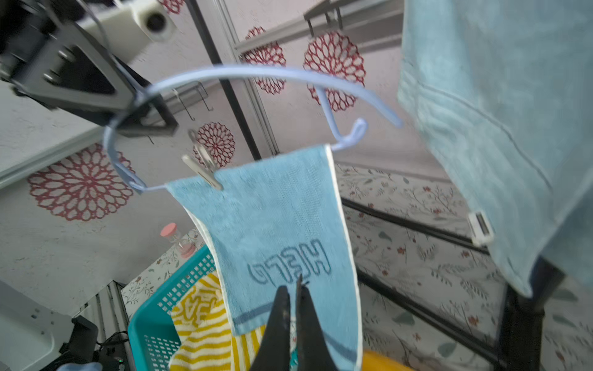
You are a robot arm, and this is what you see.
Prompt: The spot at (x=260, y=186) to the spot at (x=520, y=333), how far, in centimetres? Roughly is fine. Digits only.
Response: 39

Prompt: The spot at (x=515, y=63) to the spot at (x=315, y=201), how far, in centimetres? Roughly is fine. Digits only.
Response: 18

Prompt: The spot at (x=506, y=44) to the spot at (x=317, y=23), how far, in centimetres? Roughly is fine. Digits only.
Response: 40

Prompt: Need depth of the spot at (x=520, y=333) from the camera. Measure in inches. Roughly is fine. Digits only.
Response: 11

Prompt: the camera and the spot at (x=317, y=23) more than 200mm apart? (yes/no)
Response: yes

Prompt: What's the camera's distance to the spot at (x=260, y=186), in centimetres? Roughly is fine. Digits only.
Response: 24

